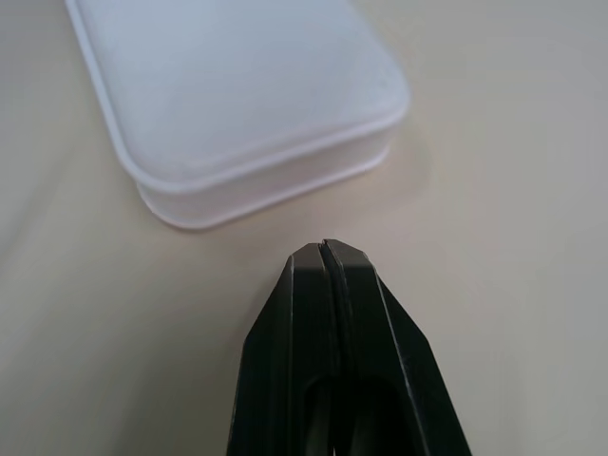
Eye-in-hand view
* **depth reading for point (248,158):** 4.0in
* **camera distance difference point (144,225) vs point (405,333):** 1.6in
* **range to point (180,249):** 4.0in
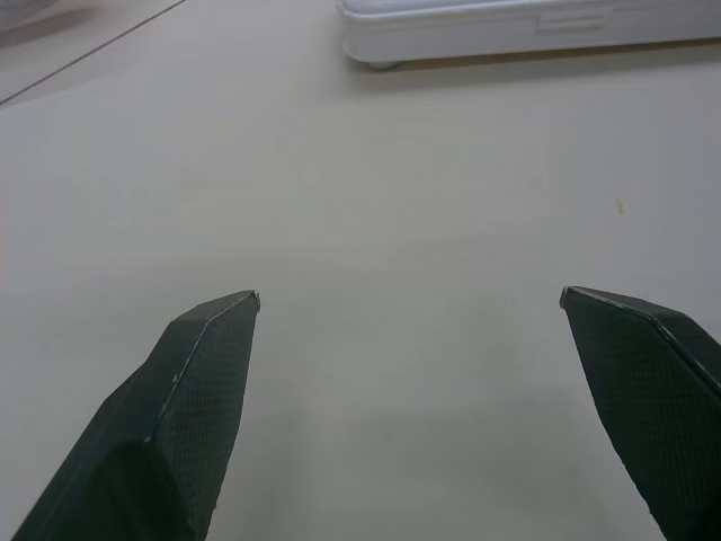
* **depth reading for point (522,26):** 7.5in
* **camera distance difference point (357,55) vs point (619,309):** 4.9in
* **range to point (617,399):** 3.0in
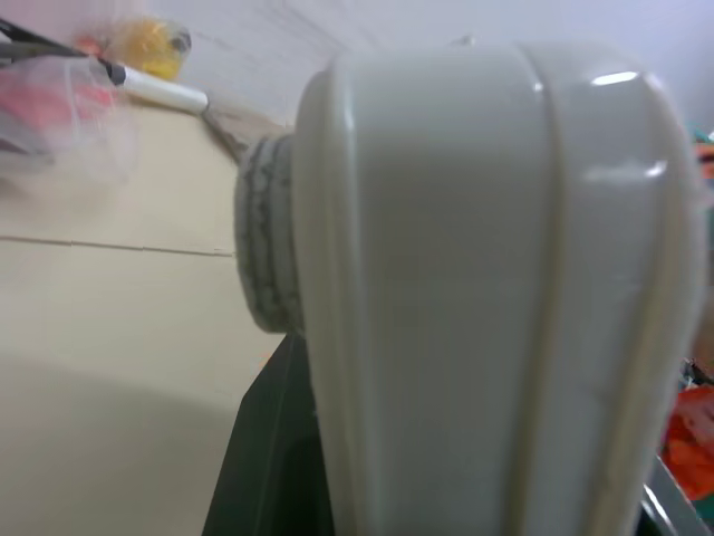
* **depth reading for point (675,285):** 2.0in
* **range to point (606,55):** 2.2in
